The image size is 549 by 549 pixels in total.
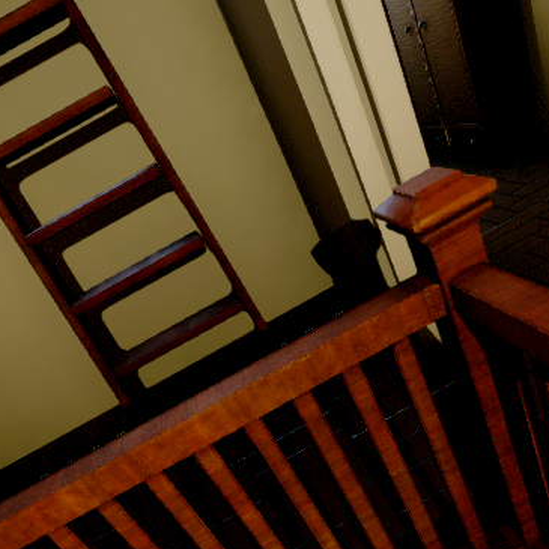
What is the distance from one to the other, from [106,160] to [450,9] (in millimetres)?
2545

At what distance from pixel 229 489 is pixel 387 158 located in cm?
144

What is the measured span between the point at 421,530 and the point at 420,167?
1337mm

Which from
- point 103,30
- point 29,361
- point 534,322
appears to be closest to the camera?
point 534,322

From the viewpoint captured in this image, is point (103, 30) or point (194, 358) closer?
point (103, 30)

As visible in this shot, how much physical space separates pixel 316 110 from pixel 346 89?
4.8 inches

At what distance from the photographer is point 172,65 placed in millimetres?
2310

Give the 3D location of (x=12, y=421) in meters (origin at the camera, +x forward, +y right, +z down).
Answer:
(2.56, -1.47, 0.83)

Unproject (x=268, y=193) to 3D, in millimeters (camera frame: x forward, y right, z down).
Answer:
(2570, -36, -403)

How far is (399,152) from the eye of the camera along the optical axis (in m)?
1.89

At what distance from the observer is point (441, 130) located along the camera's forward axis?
423cm

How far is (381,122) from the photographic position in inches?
72.7

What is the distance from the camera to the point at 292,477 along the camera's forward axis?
92cm

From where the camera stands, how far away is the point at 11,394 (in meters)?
2.52

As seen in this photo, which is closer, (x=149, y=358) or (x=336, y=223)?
(x=149, y=358)

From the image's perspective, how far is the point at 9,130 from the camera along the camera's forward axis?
222 centimetres

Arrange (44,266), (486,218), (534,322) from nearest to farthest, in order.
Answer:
(534,322) → (44,266) → (486,218)

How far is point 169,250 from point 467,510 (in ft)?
4.54

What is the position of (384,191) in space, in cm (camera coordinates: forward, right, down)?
(192, 42, -30)

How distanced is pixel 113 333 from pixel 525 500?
210 cm

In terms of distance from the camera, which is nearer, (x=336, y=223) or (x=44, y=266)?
(x=44, y=266)

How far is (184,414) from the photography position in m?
0.83

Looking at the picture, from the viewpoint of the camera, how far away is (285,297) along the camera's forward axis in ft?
9.01
